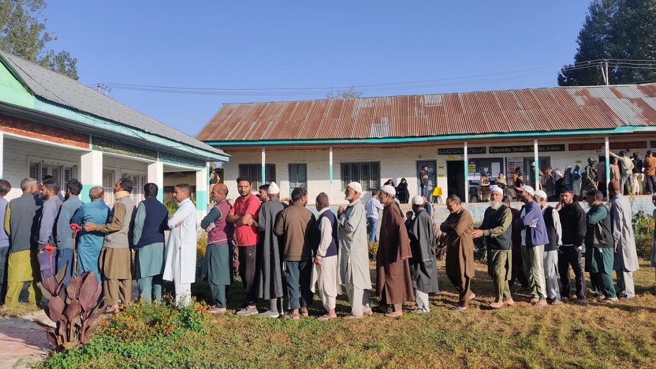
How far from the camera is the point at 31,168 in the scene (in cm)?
997

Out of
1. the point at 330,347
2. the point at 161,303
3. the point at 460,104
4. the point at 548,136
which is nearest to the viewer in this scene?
the point at 330,347

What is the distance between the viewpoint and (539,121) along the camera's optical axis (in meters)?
16.5

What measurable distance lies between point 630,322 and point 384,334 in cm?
305

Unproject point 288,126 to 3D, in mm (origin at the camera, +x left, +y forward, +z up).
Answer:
(1656, 18328, 2437)

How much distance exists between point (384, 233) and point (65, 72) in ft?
110

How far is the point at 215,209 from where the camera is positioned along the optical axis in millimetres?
5750

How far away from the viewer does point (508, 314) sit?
5715 millimetres

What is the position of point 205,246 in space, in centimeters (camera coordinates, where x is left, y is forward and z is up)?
(301, 1071, -152)

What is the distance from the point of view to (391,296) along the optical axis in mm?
5703

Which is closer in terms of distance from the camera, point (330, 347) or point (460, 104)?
point (330, 347)

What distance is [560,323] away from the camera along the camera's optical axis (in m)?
5.34

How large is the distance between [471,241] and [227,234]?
336 centimetres

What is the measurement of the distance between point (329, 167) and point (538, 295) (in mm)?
12141

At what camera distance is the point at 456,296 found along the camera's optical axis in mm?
6844

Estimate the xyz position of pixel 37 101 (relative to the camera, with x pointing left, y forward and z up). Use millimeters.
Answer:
(4871, 7312, 1391)

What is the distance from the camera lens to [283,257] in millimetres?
5699

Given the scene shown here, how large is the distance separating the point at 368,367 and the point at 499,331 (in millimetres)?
1911

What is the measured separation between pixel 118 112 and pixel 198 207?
17.8ft

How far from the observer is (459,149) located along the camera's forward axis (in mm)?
17672

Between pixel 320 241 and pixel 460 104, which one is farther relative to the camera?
pixel 460 104

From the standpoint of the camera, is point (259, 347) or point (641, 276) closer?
point (259, 347)

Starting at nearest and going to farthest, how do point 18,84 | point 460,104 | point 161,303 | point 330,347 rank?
point 330,347 → point 161,303 → point 18,84 → point 460,104
